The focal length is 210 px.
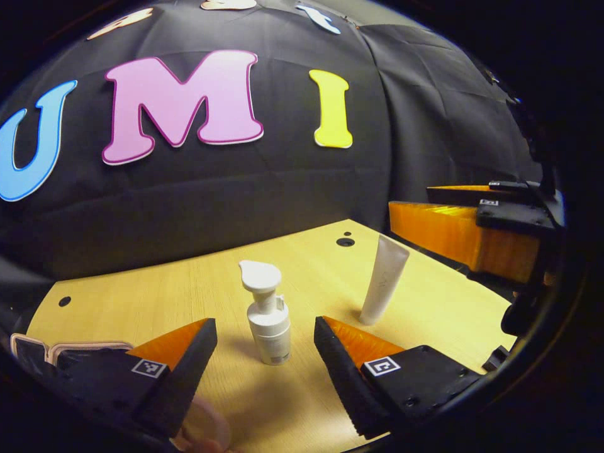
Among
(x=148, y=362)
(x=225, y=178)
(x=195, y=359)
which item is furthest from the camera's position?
(x=225, y=178)

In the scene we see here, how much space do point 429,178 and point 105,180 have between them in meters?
0.977

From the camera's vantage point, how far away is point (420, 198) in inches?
26.89

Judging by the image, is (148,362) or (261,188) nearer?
(148,362)

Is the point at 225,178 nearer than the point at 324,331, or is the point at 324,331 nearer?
the point at 324,331

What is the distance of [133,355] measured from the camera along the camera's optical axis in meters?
0.051

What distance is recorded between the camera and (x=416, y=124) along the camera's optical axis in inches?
22.69

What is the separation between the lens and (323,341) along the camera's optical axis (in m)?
0.115

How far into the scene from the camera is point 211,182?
41.9cm

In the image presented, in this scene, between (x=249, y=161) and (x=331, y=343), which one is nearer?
(x=331, y=343)

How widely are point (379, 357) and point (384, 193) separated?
28.63 inches

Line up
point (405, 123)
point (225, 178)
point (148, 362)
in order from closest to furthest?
point (148, 362) < point (225, 178) < point (405, 123)

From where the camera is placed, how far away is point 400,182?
71.3 cm

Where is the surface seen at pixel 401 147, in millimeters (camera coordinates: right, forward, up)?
(395, 657, 337)

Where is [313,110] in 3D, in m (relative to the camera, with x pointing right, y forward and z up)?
(0.045, 0.462, 0.350)

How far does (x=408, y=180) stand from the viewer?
692 mm

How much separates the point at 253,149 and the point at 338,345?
449 mm

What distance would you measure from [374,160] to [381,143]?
3.35 inches

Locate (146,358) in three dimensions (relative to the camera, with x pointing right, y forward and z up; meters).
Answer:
(-0.070, 0.055, -0.073)

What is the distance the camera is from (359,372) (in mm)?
66

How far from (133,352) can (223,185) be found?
1.418ft

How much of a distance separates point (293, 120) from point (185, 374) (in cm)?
55.2

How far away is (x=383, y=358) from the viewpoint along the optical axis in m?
0.068
